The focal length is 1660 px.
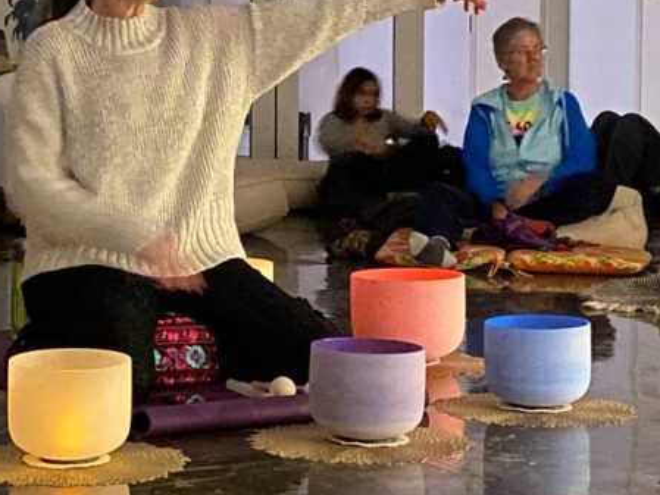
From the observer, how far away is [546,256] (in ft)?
16.2

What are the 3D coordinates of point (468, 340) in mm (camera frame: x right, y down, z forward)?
(300, 201, 3643)

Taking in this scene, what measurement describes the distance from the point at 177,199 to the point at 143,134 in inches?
5.1

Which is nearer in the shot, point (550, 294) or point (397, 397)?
point (397, 397)

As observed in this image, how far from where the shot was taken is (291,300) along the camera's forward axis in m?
2.93

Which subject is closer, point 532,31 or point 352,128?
point 532,31

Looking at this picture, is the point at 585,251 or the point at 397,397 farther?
the point at 585,251

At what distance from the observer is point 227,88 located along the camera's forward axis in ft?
9.46

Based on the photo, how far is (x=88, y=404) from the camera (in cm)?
233

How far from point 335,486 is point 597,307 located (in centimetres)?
198

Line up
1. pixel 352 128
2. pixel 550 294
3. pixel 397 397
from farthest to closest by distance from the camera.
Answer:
pixel 352 128 > pixel 550 294 > pixel 397 397

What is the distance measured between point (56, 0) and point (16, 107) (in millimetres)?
247

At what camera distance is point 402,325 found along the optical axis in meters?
3.12

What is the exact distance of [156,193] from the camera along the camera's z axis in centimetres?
284

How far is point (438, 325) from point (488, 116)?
212 cm

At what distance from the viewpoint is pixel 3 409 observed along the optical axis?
2837 millimetres

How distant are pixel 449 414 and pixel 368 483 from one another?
51cm

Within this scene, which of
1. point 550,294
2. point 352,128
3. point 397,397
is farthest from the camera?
point 352,128

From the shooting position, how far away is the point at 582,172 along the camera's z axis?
5236 mm

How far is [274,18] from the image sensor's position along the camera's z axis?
9.49 feet

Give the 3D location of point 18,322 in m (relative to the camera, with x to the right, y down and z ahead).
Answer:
(-0.65, 0.16, 3.44)

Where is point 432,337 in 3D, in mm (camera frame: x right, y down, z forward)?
(193, 168, 3149)

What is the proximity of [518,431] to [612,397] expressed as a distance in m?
0.38
